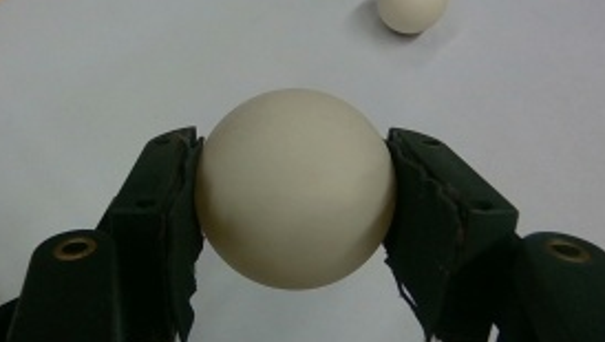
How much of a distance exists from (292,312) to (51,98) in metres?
0.183

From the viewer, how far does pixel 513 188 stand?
257mm

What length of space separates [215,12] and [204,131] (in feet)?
0.291

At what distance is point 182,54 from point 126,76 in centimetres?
3.6

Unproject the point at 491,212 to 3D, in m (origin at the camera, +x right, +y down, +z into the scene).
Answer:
(0.027, 0.006, 0.074)

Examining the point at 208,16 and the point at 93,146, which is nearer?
the point at 93,146

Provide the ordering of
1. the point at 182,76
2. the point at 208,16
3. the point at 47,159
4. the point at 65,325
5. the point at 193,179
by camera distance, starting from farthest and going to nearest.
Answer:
the point at 208,16 → the point at 182,76 → the point at 47,159 → the point at 193,179 → the point at 65,325

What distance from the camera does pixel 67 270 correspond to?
0.062m

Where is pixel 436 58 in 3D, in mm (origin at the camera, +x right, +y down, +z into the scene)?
(78, -67, 292)

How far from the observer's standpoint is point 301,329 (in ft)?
0.722

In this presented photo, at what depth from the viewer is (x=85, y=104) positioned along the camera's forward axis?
0.869ft

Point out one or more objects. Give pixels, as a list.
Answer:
- cream ball (294, 186)

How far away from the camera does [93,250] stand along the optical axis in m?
0.067

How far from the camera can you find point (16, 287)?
0.716 ft

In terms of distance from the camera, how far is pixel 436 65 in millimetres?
290

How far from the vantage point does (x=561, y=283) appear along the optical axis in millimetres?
66

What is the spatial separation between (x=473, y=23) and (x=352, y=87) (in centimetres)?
9.2

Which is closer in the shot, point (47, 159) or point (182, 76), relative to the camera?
point (47, 159)
